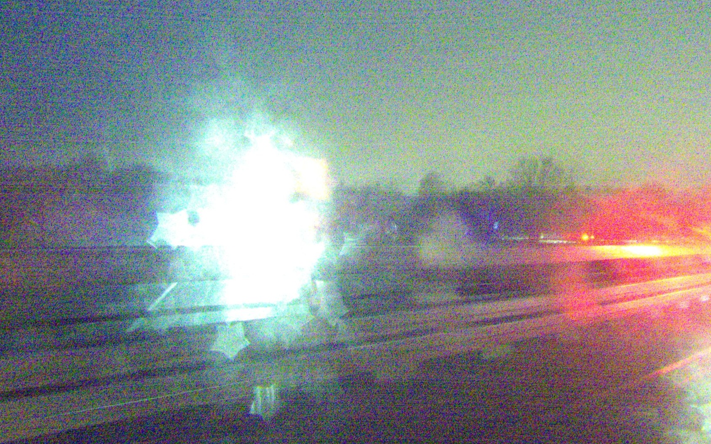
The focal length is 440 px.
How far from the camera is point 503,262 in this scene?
4.17 m

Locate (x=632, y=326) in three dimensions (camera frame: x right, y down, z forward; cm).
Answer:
(414, 149, 655)

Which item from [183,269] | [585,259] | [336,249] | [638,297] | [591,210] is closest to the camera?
[183,269]

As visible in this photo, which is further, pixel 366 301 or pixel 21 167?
pixel 21 167

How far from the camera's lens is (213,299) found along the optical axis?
2651 millimetres

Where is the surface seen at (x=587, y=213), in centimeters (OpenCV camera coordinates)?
(2674, -91, 5065)

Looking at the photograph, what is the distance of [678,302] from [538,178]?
3726 centimetres

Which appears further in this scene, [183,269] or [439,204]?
[439,204]

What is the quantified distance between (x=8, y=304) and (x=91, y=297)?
0.35 m

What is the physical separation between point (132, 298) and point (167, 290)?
0.19m

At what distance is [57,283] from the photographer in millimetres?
2242

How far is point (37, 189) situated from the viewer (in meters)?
39.5

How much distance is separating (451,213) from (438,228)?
0.51ft

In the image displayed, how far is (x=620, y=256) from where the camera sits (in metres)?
5.64

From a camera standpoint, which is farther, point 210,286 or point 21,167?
point 21,167

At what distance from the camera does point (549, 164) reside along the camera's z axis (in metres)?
41.6

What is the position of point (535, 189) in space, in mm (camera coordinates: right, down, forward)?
(17731, -3082, 43234)

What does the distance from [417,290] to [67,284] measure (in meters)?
2.37

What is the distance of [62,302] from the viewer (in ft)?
7.39

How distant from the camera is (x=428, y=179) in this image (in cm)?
352

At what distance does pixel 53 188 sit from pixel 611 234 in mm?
49241

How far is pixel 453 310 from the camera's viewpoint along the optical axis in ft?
12.5

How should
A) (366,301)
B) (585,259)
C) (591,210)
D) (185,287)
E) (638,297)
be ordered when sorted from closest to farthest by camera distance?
(185,287)
(366,301)
(585,259)
(638,297)
(591,210)
